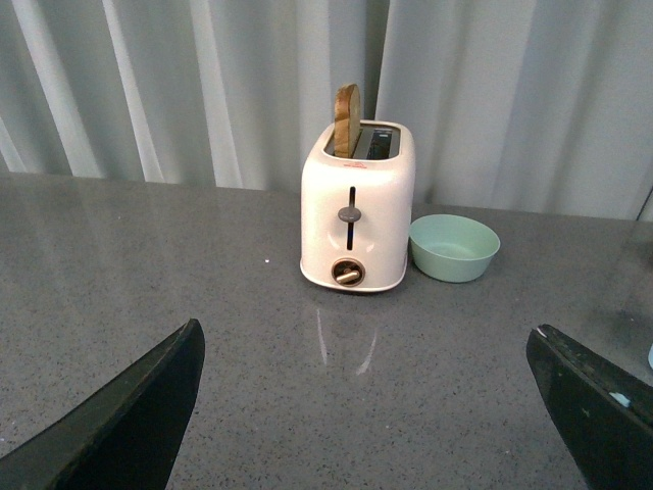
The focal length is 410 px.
Operator: Planning a pinch grasp: is the cream toaster narrower than the 200 mm finger gap? Answer yes or no.
Robot: Yes
Operator: Now determine: the cream toaster or the mint-green bowl, which is farther from the camera?
Robot: The mint-green bowl
Operator: Determine the distance from the cream toaster at [357, 198] to the mint-green bowl at [459, 260]. I need it in millimeters.
Robot: 161 mm
